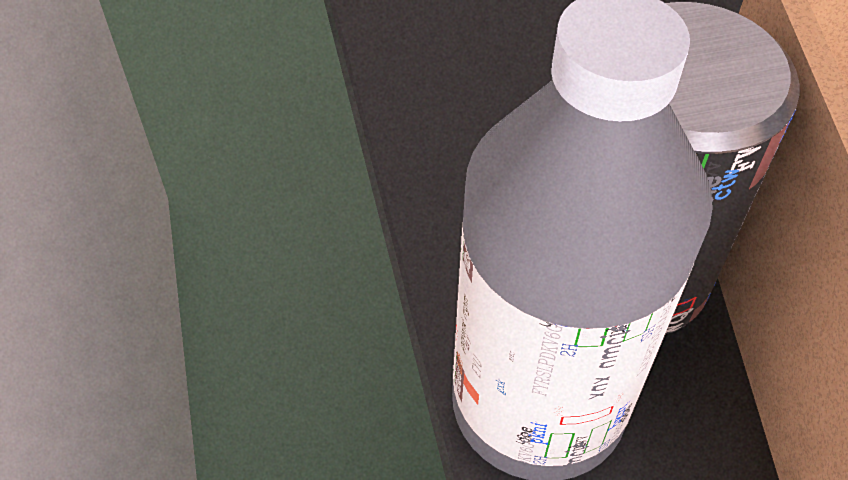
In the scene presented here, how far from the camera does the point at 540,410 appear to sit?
30.9 centimetres

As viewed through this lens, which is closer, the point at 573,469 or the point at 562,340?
the point at 562,340

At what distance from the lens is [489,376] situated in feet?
1.016

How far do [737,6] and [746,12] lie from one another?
6.11 inches

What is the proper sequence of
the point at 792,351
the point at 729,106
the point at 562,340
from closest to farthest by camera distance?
1. the point at 562,340
2. the point at 729,106
3. the point at 792,351

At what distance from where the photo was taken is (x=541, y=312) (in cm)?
26.3

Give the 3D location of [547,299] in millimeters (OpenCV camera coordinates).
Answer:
(33, 16, 257)

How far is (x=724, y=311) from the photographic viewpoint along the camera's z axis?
1.306 feet

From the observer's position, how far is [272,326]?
110.5 centimetres

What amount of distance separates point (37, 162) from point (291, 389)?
0.528 metres

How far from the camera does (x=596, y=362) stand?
28.1cm

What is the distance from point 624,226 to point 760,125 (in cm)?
8.1

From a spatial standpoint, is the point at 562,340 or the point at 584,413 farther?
the point at 584,413

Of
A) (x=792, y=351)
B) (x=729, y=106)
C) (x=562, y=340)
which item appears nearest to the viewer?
(x=562, y=340)

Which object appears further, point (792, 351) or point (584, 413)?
point (792, 351)

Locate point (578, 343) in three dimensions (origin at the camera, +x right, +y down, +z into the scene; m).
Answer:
(0.043, 0.029, 0.271)

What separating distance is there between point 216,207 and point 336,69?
0.274 metres

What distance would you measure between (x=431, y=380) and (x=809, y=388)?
0.452ft

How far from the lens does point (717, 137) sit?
292 mm

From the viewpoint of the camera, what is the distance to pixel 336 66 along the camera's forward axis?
1342 mm

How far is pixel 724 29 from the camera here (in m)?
0.317

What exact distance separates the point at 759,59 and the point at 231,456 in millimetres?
820

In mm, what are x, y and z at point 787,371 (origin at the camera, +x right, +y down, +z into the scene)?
(128, 46, 343)
